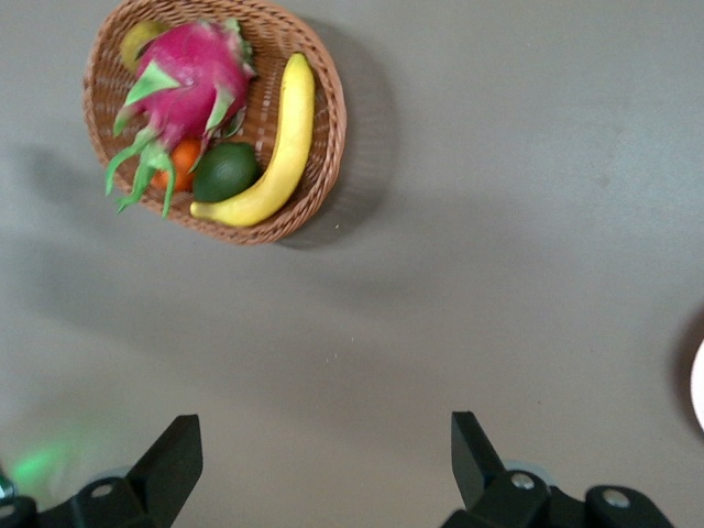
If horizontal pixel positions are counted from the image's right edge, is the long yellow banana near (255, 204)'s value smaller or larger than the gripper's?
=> Larger
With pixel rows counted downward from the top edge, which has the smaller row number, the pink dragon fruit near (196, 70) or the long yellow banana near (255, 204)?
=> The pink dragon fruit
